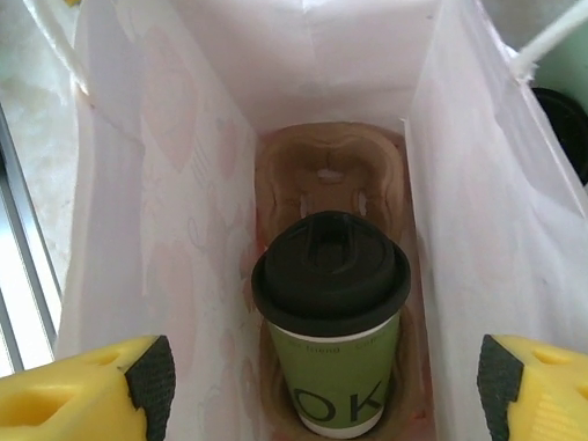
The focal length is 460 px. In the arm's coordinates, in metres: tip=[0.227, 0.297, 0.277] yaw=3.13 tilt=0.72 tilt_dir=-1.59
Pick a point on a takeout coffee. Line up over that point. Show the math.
Takeout coffee: at (330, 338)
Spot straight below the gripper: (322, 333)
Offset right in the image ≈ 0.003 m
Offset up in the image ≈ -0.002 m
Image right, in the arm's axes = (cos(yaw), sin(yaw)) = (cos(3.13), sin(3.13)) = (-1.000, 0.012)
Image up, in the arm's axes = (-sin(yaw), cos(yaw)) = (-0.012, -1.000)
Move = offset right × image right + offset up × image up = 0.003 × (-1.000, 0.012) + (-0.002) × (-0.012, -1.000) = (-0.003, 0.002) m
Target = tip + move = (0.227, 0.297) + (-0.003, 0.002) = (0.224, 0.299) m
Length of the move = √((-0.003)² + 0.002²) = 0.004 m
Lined up before the move (within 0.02 m)? 0.004 < 0.02, so yes
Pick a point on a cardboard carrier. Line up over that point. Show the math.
Cardboard carrier: at (330, 164)
Spot straight below the gripper: (322, 333)
Offset right in the image ≈ 0.007 m
Offset up in the image ≈ 0.112 m
Image right, in the arm's axes = (cos(yaw), sin(yaw)) = (cos(3.13), sin(3.13)) = (-1.000, 0.012)
Image up, in the arm's axes = (-sin(yaw), cos(yaw)) = (-0.012, -1.000)
Move = offset right × image right + offset up × image up = 0.007 × (-1.000, 0.012) + 0.112 × (-0.012, -1.000) = (-0.008, -0.112) m
Target = tip + move = (0.227, 0.297) + (-0.008, -0.112) = (0.219, 0.185) m
Length of the move = √((-0.008)² + (-0.112)²) = 0.112 m
Lined up before the move (within 0.02 m)? 0.112 ≥ 0.02, so no
